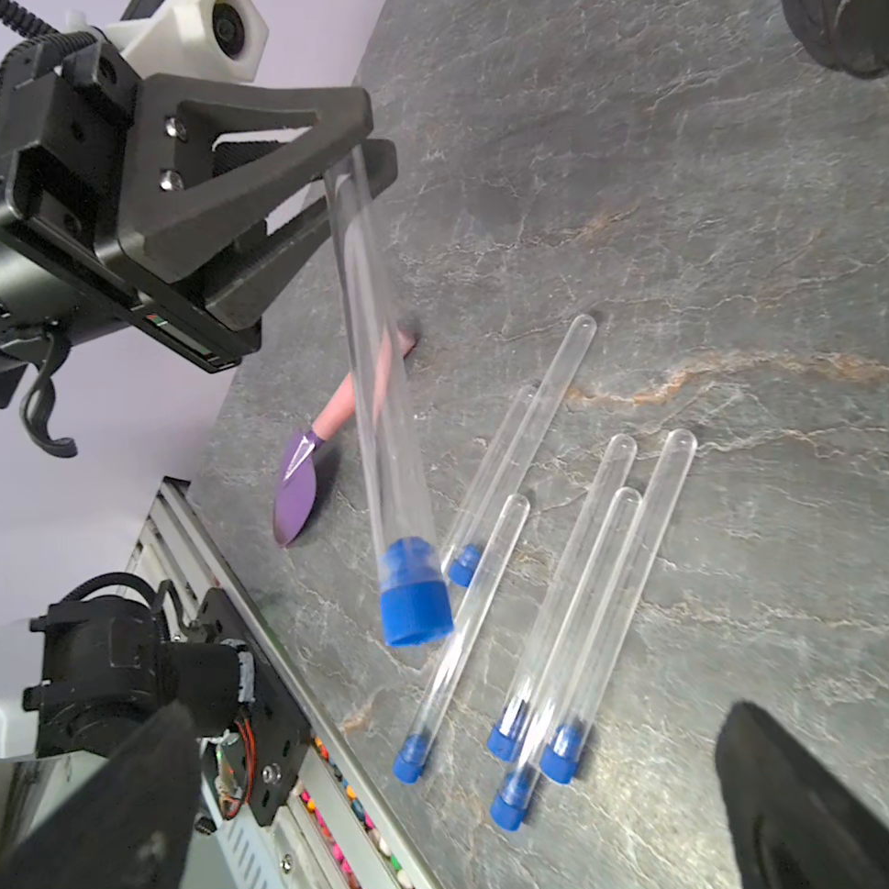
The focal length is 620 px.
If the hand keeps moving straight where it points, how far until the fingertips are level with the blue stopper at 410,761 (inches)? 6.2 in
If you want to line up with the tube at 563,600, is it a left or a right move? Right
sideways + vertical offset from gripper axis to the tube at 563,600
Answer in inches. Right 2.1 in, then down 5.4 in
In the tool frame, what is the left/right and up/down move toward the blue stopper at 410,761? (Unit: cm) Left 2.6 cm, then down 23.1 cm
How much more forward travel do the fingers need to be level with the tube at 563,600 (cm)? 17.4 cm
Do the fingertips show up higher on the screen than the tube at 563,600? No
